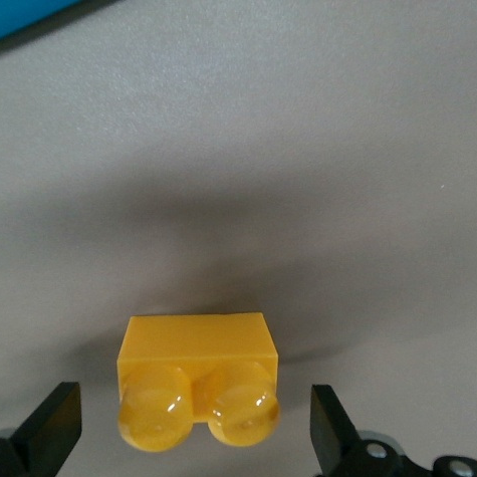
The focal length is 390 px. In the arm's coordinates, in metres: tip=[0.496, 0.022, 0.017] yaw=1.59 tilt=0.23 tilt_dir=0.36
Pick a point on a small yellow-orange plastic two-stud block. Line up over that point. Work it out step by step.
Small yellow-orange plastic two-stud block: pixel (197, 379)
Going straight down, the gripper lands at: (197, 392)
Error right in the picture ~ 0.000 m
Error up in the picture ~ 0.015 m
Picture right, in the arm's axes = (cos(yaw), sin(yaw)) = (cos(1.59), sin(1.59)) = (-0.019, 1.000)
Picture up, in the arm's axes = (-sin(yaw), cos(yaw)) = (-1.000, -0.019)
Move = error right * picture right + error up * picture up = 0.000 * (-0.019, 1.000) + 0.015 * (-1.000, -0.019) = (-0.015, 0.000) m
Target = tip + move = (0.496, 0.022) + (-0.015, 0.000) = (0.481, 0.022) m
Distance to move = sqrt((-0.015)**2 + 0.000**2) = 0.015 m
Lined up before moving (within 0.02 m)? 0.015 < 0.02, so yes
